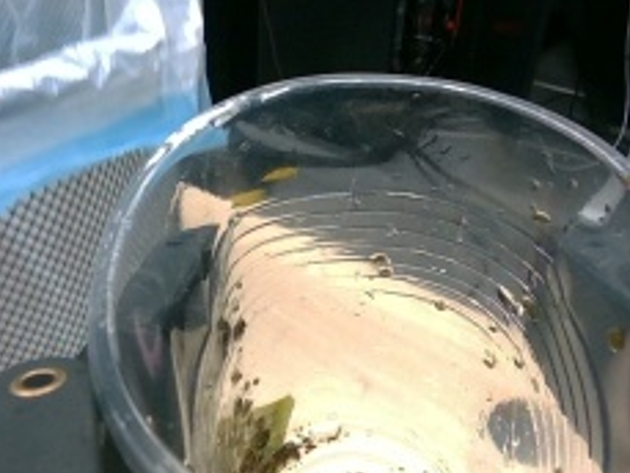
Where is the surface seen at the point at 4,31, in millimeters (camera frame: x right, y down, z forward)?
(-163, -107, 312)

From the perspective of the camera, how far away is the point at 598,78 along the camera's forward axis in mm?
1943

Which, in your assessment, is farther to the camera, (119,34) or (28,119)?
(119,34)

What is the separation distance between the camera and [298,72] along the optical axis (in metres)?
1.725

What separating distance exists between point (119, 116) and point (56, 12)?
0.180 m

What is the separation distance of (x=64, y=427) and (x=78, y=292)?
0.165 m

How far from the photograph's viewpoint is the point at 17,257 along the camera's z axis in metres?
0.191

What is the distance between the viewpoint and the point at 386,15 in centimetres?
161.9

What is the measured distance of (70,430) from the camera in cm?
6.2

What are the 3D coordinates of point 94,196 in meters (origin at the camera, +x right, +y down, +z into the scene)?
(-0.073, -0.013, 0.199)

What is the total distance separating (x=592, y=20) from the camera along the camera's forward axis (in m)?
1.827

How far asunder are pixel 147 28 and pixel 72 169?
0.151ft

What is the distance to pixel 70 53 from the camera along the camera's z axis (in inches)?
5.89

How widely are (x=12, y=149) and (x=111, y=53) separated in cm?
3.6

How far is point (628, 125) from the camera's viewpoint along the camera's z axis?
1900 millimetres

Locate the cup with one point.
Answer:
(403,353)
